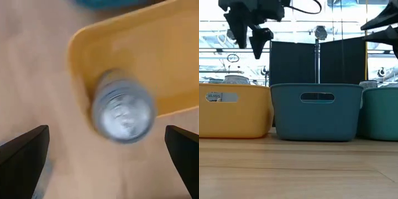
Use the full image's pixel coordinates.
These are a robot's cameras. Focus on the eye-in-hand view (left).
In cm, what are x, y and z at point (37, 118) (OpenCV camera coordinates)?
(-10.7, 3.3, 30.8)

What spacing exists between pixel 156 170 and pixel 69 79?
0.236m

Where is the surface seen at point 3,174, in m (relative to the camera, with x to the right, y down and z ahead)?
(-0.033, 0.026, 0.060)

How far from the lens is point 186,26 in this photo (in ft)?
0.867

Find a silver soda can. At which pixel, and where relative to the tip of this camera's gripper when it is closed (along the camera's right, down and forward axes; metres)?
[122, 110], offset (0.015, -0.009, 0.062)

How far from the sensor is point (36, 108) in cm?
30.3

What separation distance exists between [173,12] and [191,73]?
0.096 metres

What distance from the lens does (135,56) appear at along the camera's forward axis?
277mm

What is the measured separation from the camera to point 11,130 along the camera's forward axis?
1.034 ft

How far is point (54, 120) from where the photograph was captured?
310mm

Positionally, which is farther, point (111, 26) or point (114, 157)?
point (114, 157)

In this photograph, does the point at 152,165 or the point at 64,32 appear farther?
the point at 152,165

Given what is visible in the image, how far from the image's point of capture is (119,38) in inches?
10.58

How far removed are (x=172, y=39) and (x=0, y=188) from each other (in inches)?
11.04

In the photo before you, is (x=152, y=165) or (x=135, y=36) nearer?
(x=135, y=36)

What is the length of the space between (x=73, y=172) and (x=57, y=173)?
0.107ft

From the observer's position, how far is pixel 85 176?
0.345 metres

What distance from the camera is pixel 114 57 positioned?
0.277 meters
